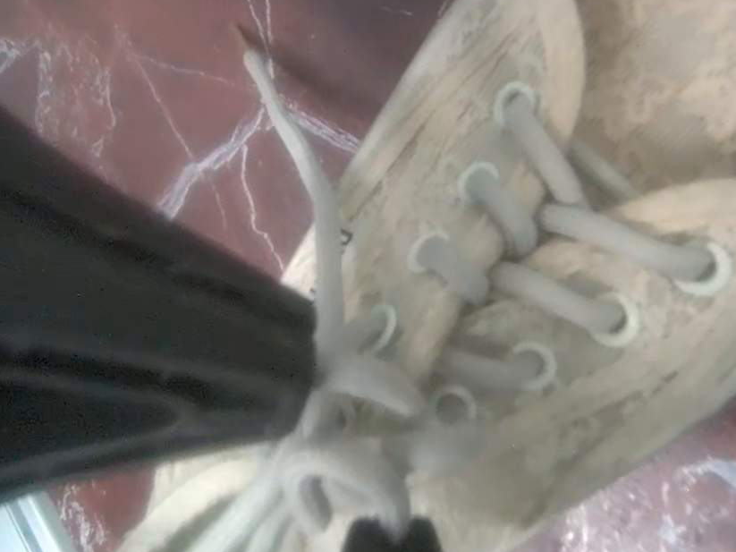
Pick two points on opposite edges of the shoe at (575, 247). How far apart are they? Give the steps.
Actual size: about 8.4 cm
Opposite edges: (429, 38), (698, 422)
Size in the image = sqrt((698 - 429)^2 + (422 - 38)^2) = 469 px
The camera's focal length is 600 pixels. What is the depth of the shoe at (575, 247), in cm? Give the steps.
Depth = focal length * actual size / size in the image = 600 * 8.4 / 469 = 10.7 cm
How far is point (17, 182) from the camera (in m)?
0.06
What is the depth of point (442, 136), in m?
0.12
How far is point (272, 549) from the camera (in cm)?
10.7
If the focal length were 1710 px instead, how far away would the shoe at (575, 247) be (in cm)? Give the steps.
Depth = focal length * actual size / size in the image = 1710 * 8.4 / 469 = 30.6 cm
